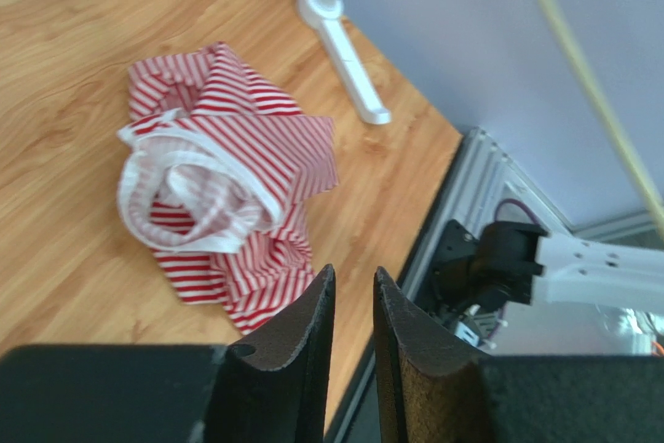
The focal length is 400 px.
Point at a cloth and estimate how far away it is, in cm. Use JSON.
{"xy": [231, 159], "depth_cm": 33.2}
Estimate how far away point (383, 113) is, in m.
0.54
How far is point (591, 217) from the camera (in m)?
0.73
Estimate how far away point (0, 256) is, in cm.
30.1
